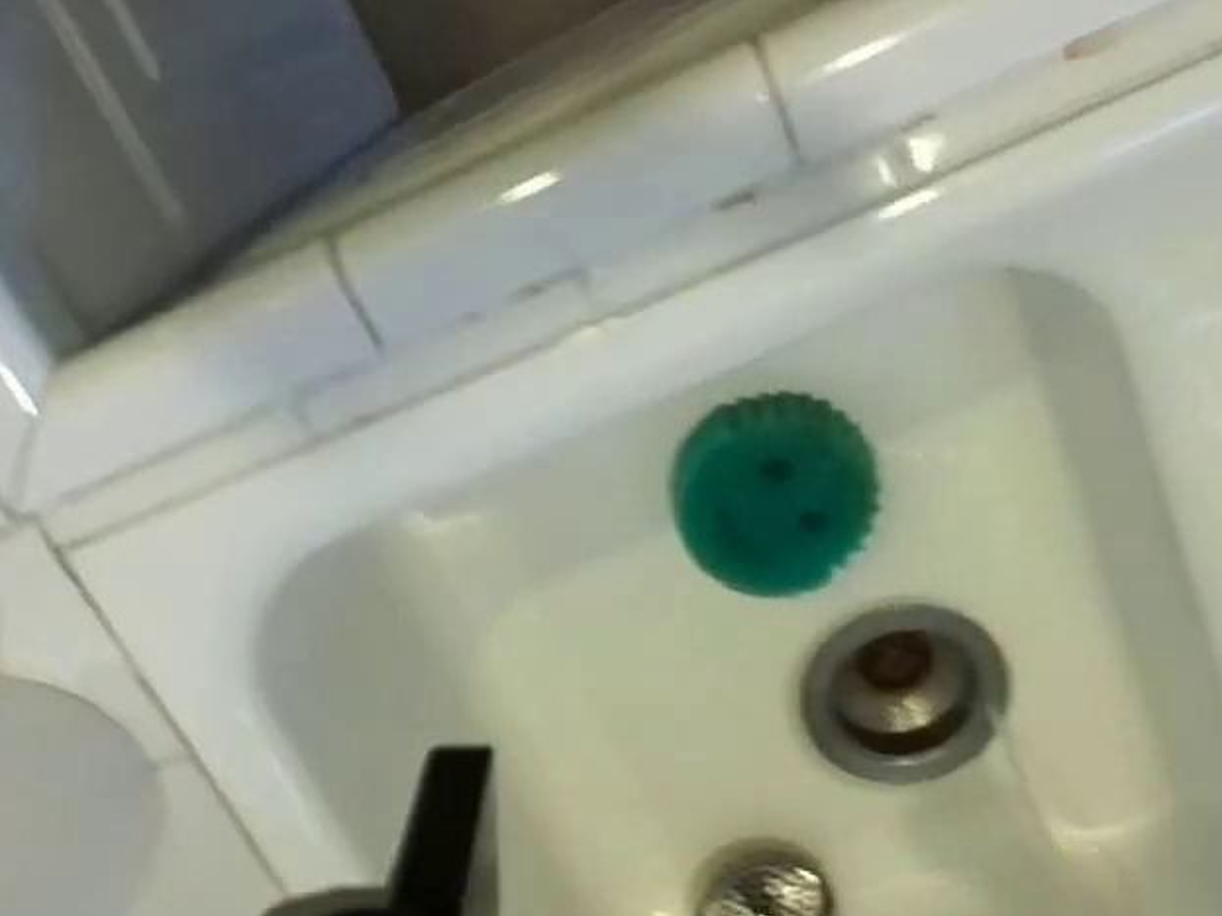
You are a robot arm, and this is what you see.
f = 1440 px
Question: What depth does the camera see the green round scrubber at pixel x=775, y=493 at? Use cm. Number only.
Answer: 69.9

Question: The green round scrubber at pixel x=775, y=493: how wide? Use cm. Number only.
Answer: 10.1

